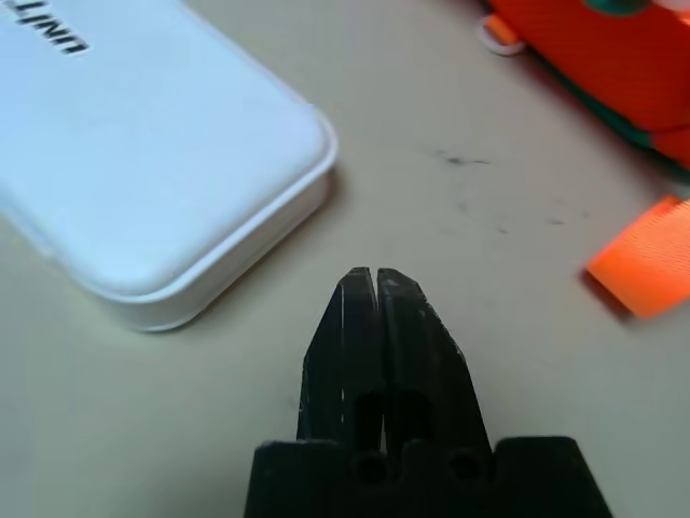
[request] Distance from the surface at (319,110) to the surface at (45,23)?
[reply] Straight line: 99 millimeters.
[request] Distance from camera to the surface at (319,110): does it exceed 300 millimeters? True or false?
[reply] false
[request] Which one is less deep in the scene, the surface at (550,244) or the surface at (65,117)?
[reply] The surface at (65,117) is closer to the camera.
